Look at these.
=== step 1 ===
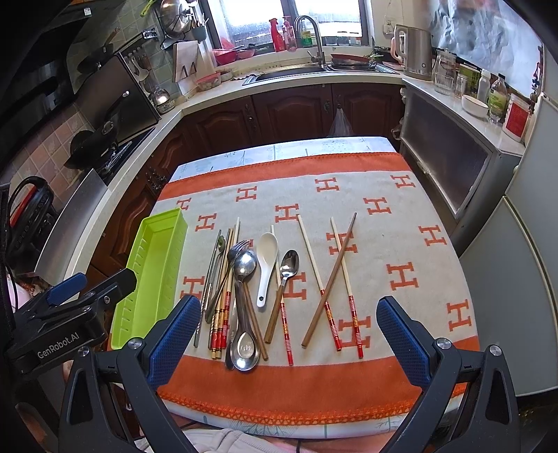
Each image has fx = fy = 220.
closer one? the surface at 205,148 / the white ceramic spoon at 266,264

the white ceramic spoon at 266,264

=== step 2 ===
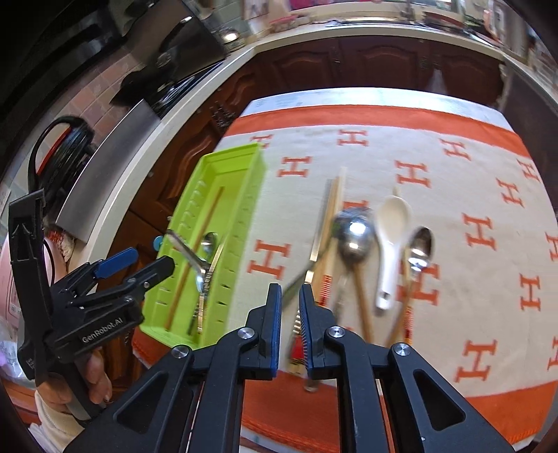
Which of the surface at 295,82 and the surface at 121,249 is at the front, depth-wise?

the surface at 121,249

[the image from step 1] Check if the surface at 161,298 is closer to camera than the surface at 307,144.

yes

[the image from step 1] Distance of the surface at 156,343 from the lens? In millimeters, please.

66 millimeters

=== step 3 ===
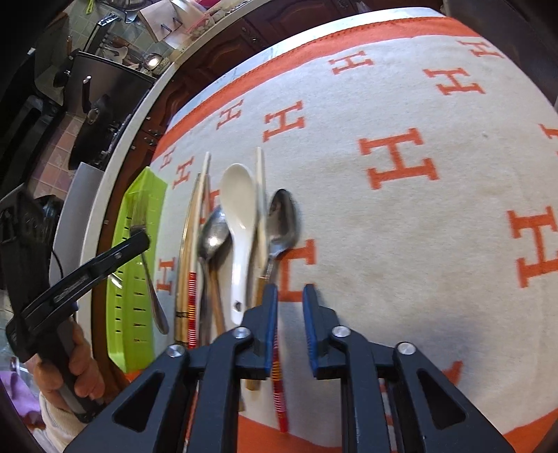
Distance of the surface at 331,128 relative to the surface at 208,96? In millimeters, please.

350 millimeters

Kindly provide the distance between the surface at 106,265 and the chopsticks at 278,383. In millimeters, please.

173 millimeters

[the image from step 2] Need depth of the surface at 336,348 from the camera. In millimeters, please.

73 millimeters

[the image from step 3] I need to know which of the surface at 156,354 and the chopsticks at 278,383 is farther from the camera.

the surface at 156,354

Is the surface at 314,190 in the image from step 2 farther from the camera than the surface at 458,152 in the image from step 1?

no

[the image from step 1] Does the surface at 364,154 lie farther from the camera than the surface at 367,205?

yes

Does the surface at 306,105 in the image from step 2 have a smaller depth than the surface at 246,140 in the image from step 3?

no

